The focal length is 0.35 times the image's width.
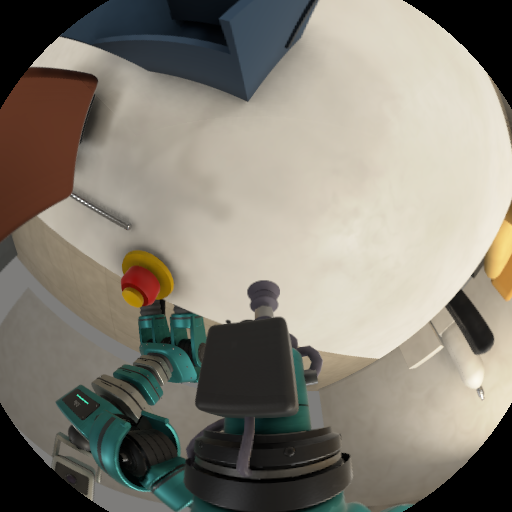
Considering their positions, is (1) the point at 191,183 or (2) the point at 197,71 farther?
(1) the point at 191,183

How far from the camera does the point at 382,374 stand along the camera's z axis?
2.181m

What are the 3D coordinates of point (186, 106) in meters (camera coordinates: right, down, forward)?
(-0.068, -0.145, 0.120)

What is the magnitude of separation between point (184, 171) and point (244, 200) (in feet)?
0.233

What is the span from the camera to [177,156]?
5.89 inches

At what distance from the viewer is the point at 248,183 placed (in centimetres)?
16.8

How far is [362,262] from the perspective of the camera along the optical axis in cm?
22.1

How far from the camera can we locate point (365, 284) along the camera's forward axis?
0.244 m

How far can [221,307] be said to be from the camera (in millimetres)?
271

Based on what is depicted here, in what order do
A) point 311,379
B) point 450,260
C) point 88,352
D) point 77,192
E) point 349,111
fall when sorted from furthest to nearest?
1. point 88,352
2. point 450,260
3. point 77,192
4. point 349,111
5. point 311,379

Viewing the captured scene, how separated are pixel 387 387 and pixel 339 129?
12.488 ft

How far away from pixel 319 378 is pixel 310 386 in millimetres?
602

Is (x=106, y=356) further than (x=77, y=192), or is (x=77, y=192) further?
(x=106, y=356)

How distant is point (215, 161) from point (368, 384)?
13.158 ft

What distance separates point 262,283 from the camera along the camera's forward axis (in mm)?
125

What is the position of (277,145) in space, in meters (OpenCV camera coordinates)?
(0.020, -0.105, 0.146)

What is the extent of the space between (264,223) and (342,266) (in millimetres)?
125

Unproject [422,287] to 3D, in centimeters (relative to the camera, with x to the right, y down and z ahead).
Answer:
(35.5, 6.7, 25.7)

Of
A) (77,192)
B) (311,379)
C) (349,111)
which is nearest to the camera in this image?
(311,379)

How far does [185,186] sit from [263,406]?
0.626 feet

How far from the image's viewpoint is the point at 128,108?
0.110m

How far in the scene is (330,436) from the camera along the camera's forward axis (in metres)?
0.036

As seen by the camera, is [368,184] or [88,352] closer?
[368,184]
